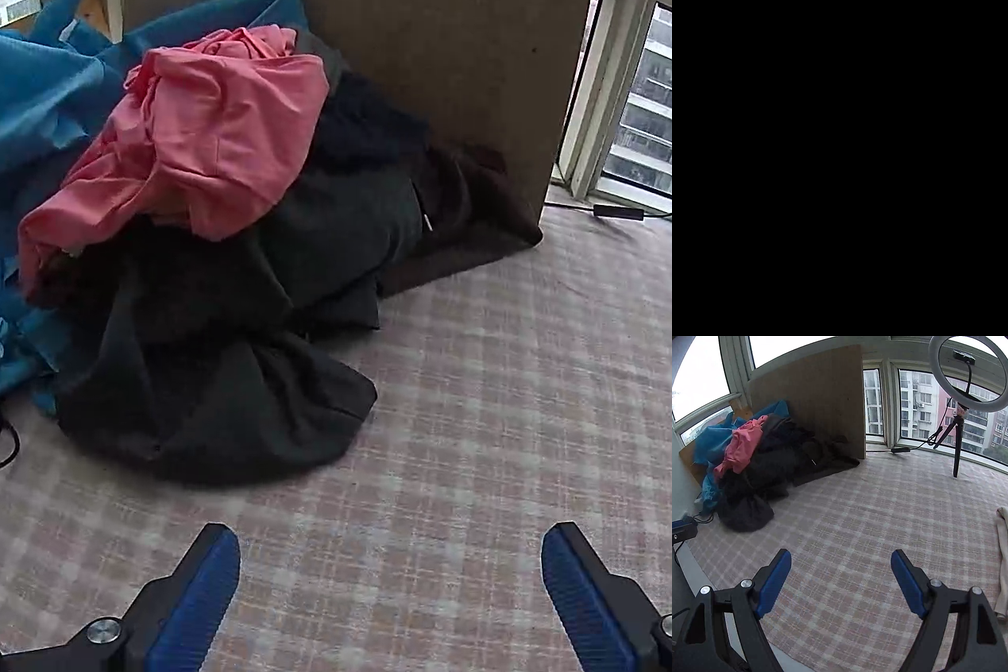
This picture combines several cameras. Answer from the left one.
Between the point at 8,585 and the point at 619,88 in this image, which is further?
the point at 619,88

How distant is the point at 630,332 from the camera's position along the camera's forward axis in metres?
0.415

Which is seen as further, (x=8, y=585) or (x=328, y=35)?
(x=328, y=35)

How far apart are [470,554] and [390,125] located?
31.0cm

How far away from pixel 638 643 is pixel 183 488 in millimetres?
293

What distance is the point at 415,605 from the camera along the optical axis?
0.821 ft

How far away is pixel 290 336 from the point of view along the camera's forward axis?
335 millimetres

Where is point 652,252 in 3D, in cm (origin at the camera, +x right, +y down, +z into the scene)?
(39.2, -11.7, 52.1)

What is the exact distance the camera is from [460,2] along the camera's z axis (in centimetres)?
42.2

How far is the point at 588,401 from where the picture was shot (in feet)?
1.165

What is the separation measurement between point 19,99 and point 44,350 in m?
0.232

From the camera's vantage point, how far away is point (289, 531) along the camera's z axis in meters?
0.285

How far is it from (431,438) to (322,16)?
0.458 m

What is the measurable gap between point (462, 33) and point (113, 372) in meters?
0.462

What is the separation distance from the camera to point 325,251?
32.8cm

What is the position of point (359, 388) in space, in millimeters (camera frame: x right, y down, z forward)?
(16, 36, 334)

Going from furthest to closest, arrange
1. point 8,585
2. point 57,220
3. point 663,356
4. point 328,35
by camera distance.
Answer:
1. point 328,35
2. point 663,356
3. point 57,220
4. point 8,585

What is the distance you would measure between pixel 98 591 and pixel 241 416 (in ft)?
0.488

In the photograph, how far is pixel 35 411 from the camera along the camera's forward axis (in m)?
0.344

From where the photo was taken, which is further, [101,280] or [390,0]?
[390,0]

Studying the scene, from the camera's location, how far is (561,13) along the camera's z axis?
399 mm

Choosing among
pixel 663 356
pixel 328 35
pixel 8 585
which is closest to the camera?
pixel 8 585

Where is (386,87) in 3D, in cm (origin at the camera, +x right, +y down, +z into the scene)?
(4.9, -27.7, 49.3)
